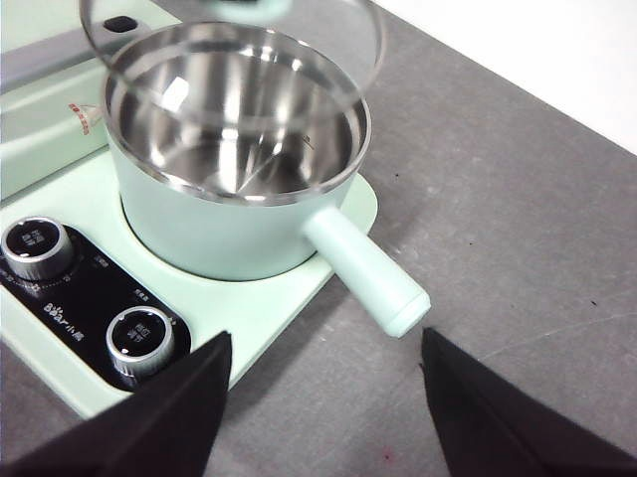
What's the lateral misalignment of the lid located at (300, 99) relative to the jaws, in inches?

left: 0.7 in

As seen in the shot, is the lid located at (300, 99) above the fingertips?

yes

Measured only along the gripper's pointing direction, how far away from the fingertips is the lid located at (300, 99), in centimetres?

21.8 cm

